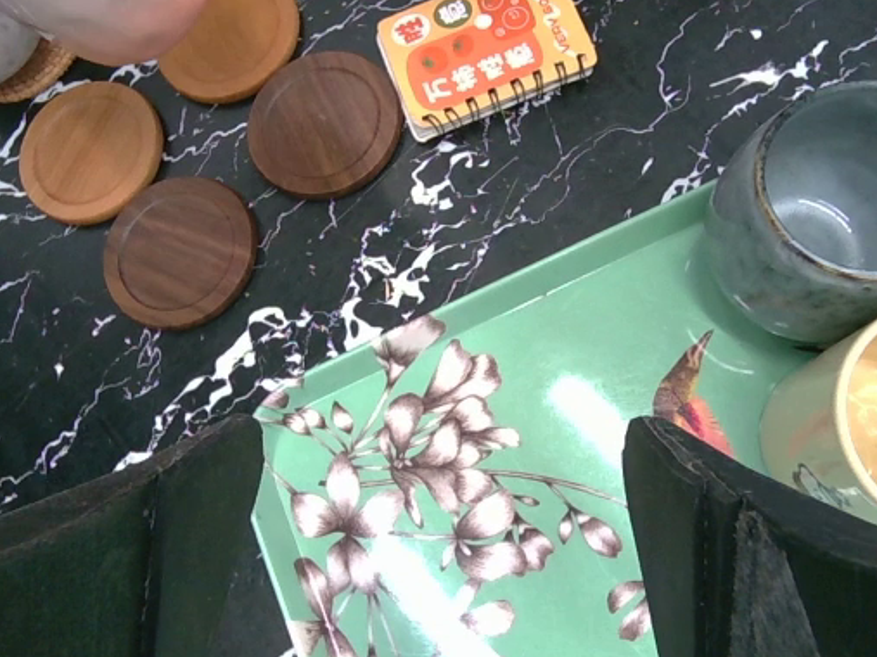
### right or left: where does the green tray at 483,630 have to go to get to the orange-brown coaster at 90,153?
left

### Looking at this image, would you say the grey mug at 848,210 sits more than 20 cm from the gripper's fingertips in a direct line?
yep

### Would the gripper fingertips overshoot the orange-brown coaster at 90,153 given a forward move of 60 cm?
yep

